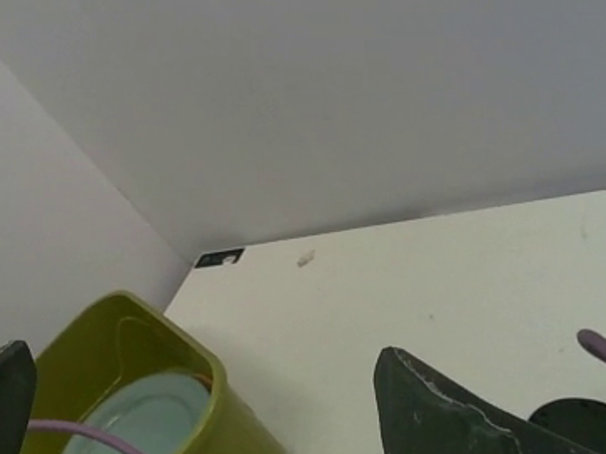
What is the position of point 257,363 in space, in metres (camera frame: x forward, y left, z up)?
(0.842, 0.059, -0.178)

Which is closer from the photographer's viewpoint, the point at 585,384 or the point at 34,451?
the point at 585,384

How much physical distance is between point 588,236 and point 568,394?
0.192 meters

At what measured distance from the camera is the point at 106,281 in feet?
3.417

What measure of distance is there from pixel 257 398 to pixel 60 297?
1.248 feet

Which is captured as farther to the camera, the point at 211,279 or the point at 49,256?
the point at 211,279

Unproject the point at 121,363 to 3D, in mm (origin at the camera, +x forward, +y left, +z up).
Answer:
(870, 251, -187)

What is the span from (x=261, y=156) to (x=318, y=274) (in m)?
0.182

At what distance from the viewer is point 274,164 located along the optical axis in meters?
0.921

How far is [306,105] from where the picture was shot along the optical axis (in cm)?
82.3

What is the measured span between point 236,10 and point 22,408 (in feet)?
2.258

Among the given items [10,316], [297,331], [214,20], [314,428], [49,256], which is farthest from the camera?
[49,256]

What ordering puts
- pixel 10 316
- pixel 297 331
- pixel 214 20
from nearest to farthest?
1. pixel 214 20
2. pixel 297 331
3. pixel 10 316

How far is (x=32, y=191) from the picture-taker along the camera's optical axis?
966mm

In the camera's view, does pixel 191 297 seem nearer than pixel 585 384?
No

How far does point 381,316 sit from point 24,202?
557 mm

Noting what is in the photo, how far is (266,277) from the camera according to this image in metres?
0.980

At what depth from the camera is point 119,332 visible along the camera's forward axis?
0.852 meters

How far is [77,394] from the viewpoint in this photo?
84.6 centimetres

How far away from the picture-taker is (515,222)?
2.539 feet

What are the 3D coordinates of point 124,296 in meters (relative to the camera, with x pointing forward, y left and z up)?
(0.805, 0.226, -0.087)

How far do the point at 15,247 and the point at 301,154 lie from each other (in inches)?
17.37

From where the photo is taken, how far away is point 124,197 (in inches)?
43.09
